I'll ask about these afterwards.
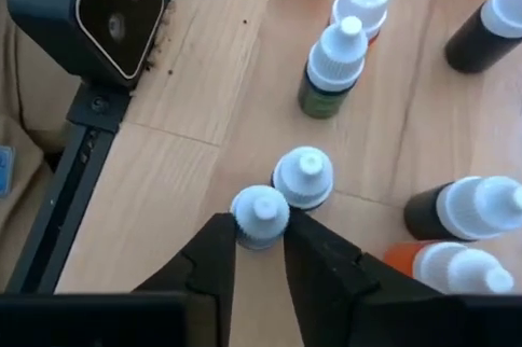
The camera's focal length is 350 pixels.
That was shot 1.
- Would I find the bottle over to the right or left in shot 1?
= right
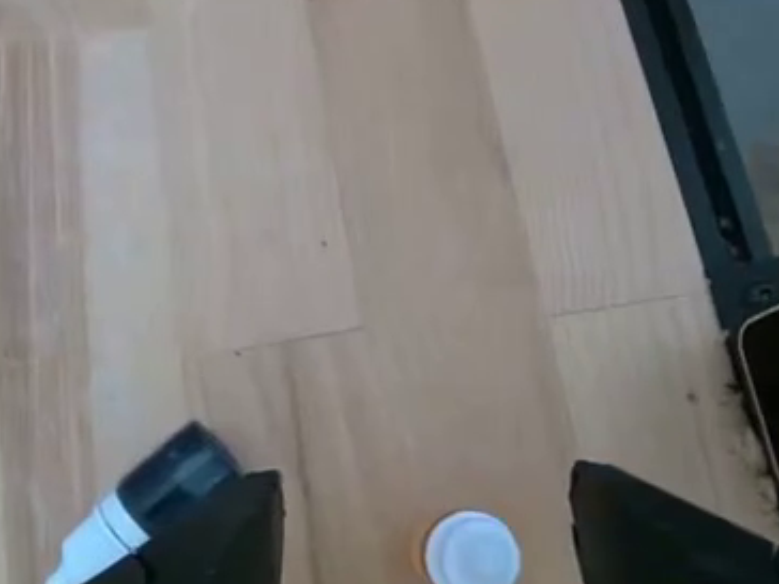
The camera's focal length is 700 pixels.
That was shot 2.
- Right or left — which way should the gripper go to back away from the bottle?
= right
